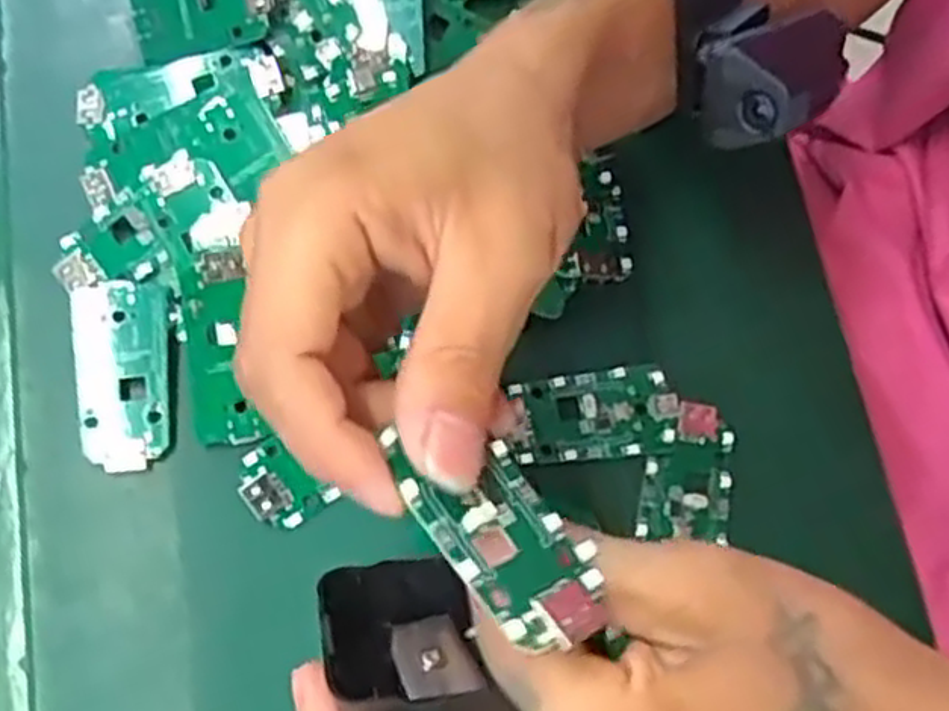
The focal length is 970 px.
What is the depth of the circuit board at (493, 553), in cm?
21.9
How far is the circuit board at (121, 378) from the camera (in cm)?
33.1
